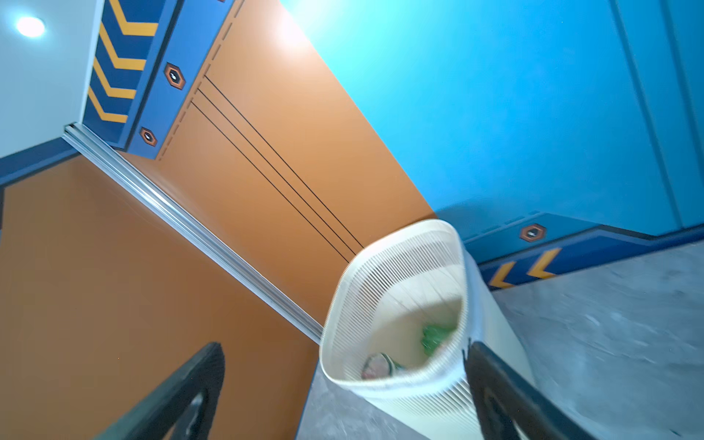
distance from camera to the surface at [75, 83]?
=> The z-distance from the camera to the surface at [75, 83] is 54.3 cm.
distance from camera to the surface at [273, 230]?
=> The z-distance from the camera to the surface at [273, 230] is 69.4 cm.
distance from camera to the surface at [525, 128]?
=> The z-distance from the camera to the surface at [525, 128] is 39.5 cm.
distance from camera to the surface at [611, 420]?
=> The z-distance from the camera to the surface at [611, 420] is 34.6 cm.
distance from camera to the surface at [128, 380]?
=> The z-distance from the camera to the surface at [128, 380] is 55.1 cm.
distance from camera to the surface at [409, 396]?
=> The z-distance from the camera to the surface at [409, 396] is 29.1 cm.
